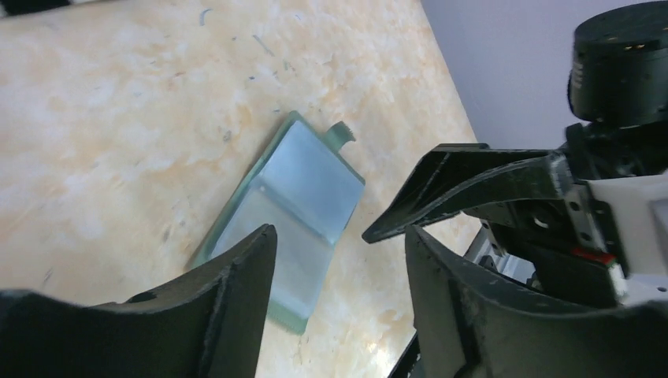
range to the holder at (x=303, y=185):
293 mm.
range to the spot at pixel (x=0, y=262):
163 mm.
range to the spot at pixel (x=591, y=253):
185 mm.
